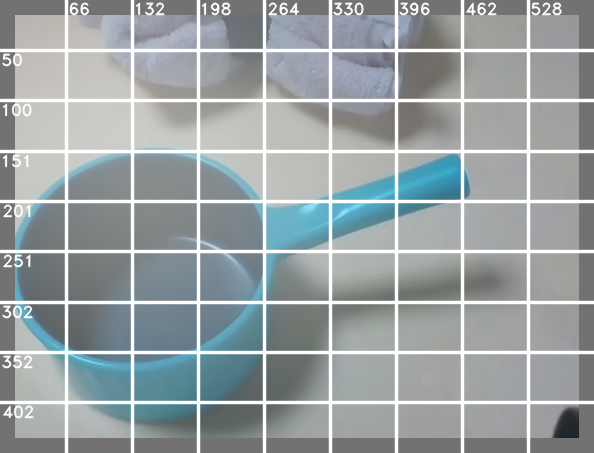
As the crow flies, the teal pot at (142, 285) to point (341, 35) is 15 cm.
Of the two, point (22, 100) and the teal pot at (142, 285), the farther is point (22, 100).
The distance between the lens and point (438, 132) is 48 cm.
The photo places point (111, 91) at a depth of 49 cm.
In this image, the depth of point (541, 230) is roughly 43 cm.
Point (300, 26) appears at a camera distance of 43 cm.
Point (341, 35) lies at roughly 42 cm from the camera.
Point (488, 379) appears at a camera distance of 38 cm.
